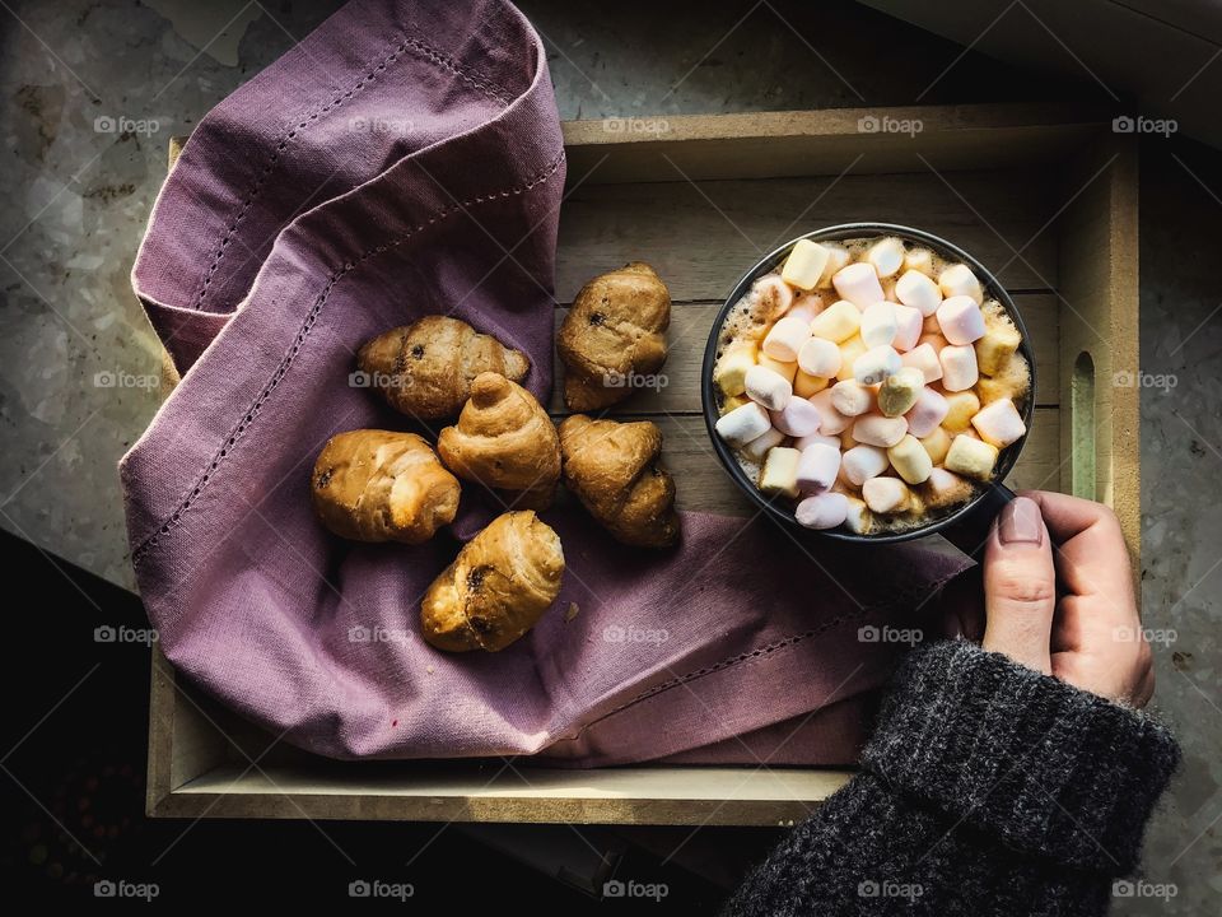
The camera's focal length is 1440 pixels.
Guess how far the mini croissant at <434, 364> is from the lens. (in centimeters) Round it. Just the number. 51
Tell me how far into the scene pixel <620, 739> sits, measured from the camera. (in centimeters) Round it. Just the number. 53
For this image, determine the depth of the wooden tray. (in centimeters) Round it. Just the number. 55
How much distance separates the camera from the mug rim (centimeters)? Round it. Just the number. 49
Depth reading at pixel <336, 42> (centimeters)? Round it. Just the number. 53
how far away is the mini croissant at <434, 364> from the wooden tray at <698, 251>
(in centimeters) Round it. Just the number. 11
